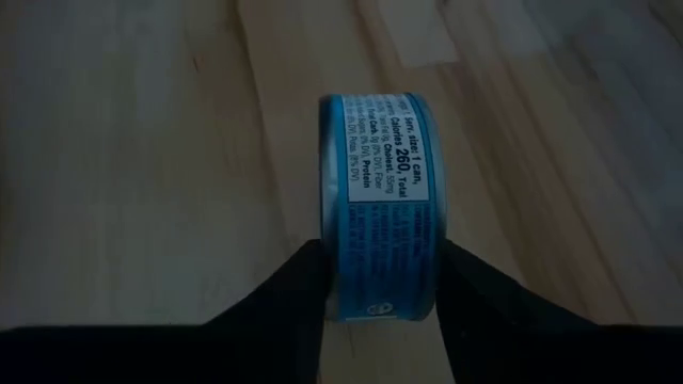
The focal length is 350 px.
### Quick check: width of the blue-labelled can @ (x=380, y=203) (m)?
0.034 m

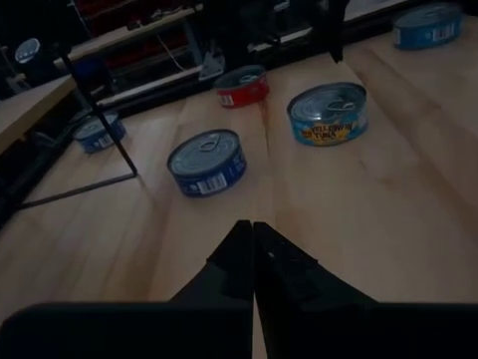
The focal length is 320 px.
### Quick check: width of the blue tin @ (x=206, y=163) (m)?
0.078 m

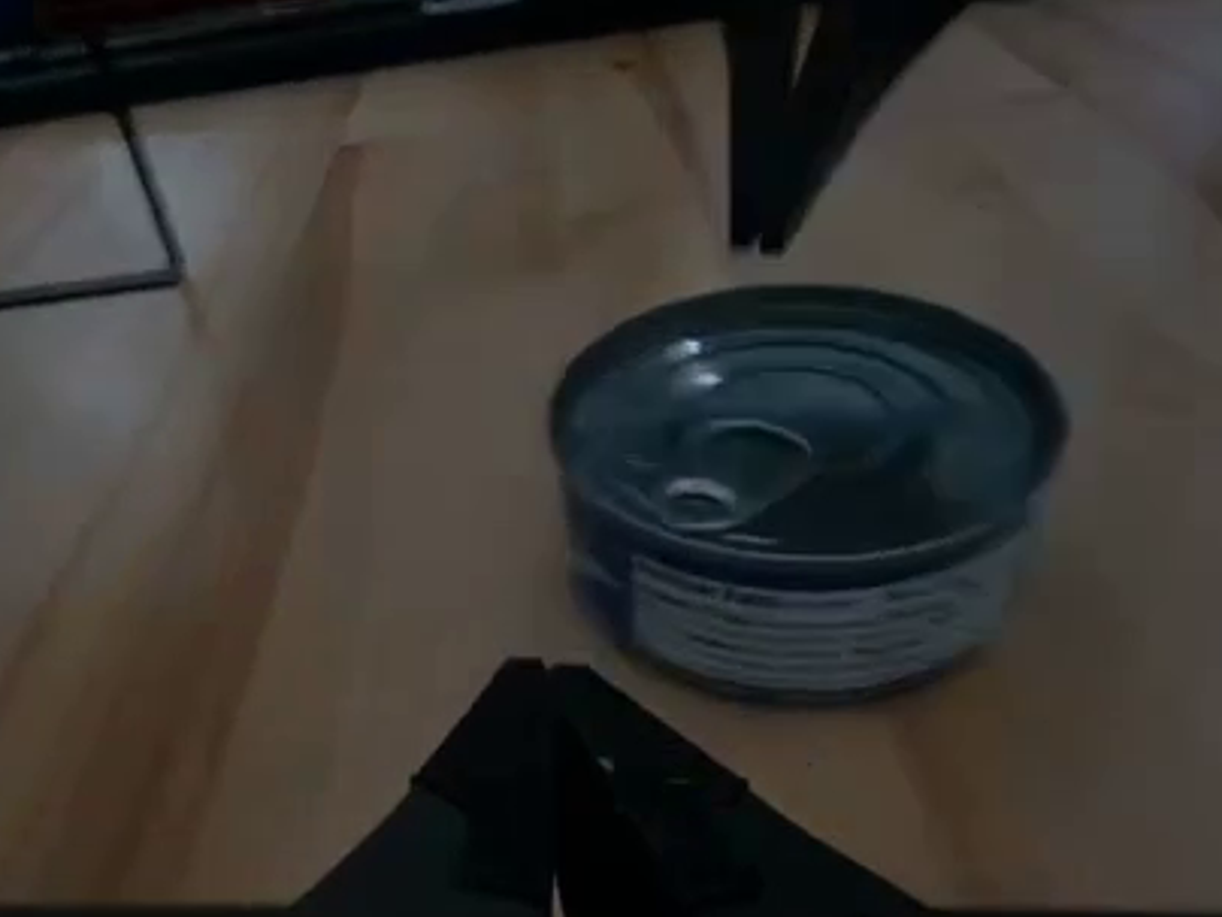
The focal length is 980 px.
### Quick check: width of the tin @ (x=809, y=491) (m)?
0.072 m

